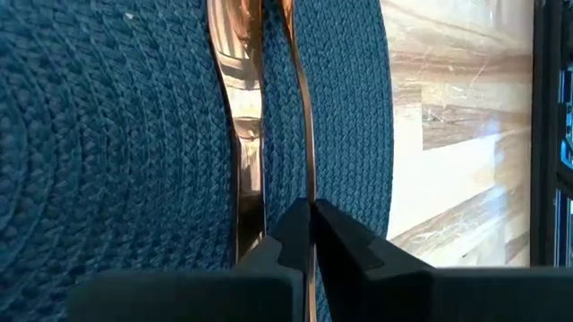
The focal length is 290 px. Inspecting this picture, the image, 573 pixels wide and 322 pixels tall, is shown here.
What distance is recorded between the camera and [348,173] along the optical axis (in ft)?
0.47

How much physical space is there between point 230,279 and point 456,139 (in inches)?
8.73

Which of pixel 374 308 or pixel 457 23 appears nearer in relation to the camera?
pixel 374 308

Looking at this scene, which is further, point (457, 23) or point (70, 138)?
point (457, 23)

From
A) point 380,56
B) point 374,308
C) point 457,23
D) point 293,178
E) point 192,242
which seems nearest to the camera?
point 374,308

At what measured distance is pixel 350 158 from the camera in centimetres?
14.3

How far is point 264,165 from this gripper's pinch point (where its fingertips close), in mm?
27

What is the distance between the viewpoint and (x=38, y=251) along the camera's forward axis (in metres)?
0.07

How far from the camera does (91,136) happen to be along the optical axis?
0.263ft

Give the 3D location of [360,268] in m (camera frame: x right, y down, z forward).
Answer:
(0.015, 0.022, 0.060)

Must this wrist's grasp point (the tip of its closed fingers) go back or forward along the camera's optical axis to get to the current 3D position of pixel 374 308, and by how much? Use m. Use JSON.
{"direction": "back", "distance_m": 0.056}

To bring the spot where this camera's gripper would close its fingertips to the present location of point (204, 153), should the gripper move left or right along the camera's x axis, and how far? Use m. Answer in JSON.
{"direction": "left", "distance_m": 0.039}

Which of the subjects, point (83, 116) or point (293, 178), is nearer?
point (83, 116)

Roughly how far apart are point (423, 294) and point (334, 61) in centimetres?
11.5

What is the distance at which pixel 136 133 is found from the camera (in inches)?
3.41

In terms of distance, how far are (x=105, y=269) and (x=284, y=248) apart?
56mm

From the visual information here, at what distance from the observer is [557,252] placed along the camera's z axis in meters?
0.31

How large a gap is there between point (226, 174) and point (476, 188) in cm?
22.3

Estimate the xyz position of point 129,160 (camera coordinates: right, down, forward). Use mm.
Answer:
(-48, -1, 86)

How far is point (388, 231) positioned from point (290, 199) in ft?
0.26

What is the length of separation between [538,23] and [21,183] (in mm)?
421

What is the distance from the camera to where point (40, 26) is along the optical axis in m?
0.07

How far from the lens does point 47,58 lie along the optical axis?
74 mm

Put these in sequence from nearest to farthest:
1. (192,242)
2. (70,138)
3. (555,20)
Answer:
(70,138), (192,242), (555,20)

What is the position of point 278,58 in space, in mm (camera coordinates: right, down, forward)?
(-4, -41, 114)

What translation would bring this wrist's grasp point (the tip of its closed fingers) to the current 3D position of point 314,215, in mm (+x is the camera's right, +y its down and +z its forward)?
(-2, -2, -16)

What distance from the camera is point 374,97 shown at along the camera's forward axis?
152mm
